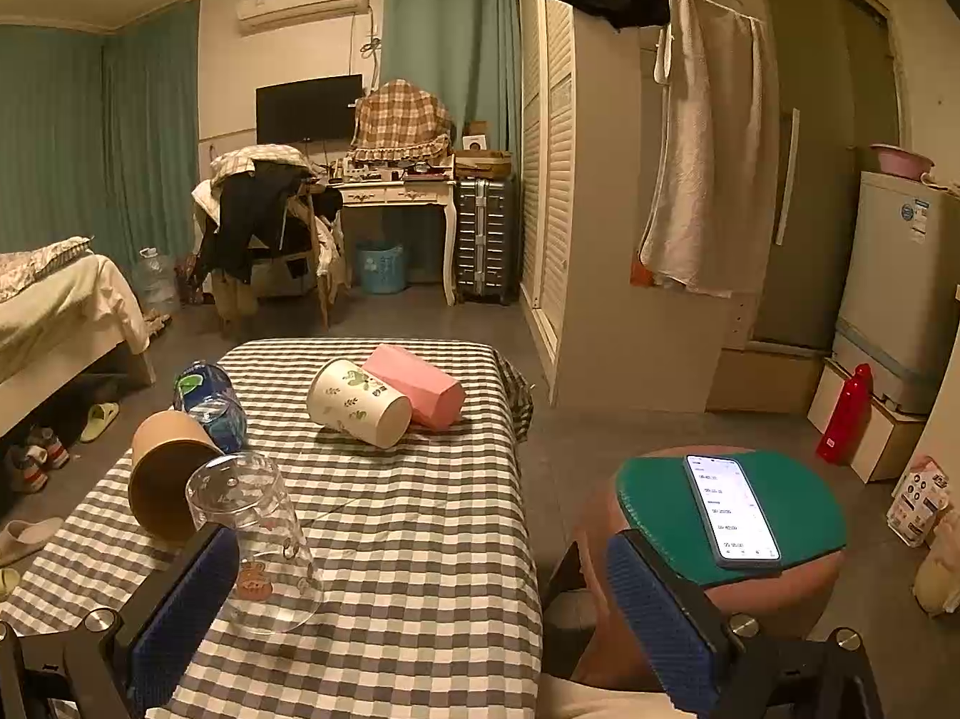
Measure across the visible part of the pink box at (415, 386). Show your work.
Physical size ≈ 10.7 cm
Edge pixels: (370, 357), (459, 415)
Size in the image = √((459 - 370)² + (415 - 357)²) = 106 px
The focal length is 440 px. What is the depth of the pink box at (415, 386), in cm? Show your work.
Distance from the camera = focal length · physical size / size in the image = 440 · 10.7 / 106 = 44.4 cm
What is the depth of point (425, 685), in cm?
20.3
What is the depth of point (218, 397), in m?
0.371
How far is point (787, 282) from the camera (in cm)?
115.1
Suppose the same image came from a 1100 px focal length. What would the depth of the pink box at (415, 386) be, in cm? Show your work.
Distance from the camera = focal length · physical size / size in the image = 1100 · 10.7 / 106 = 111.0 cm
